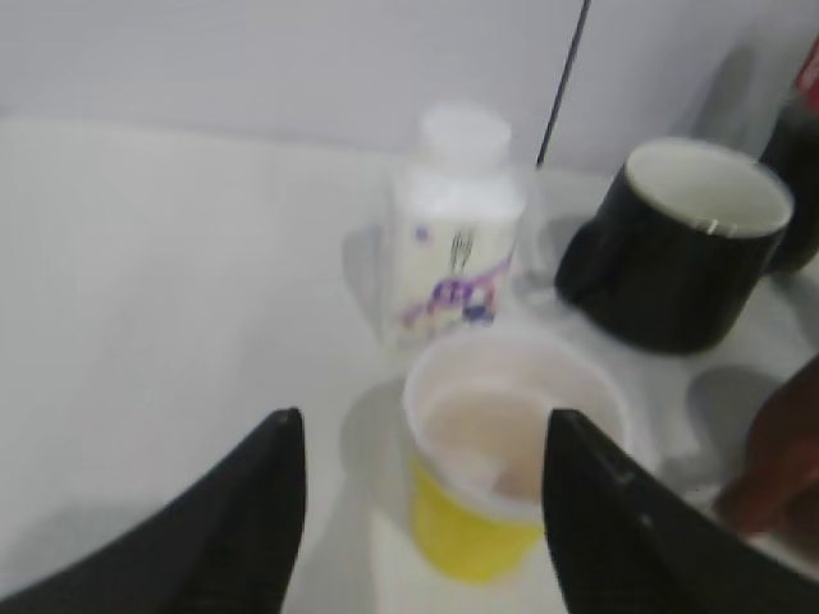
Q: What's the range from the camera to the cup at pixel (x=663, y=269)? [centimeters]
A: 30.4
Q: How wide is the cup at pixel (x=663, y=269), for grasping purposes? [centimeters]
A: 8.4
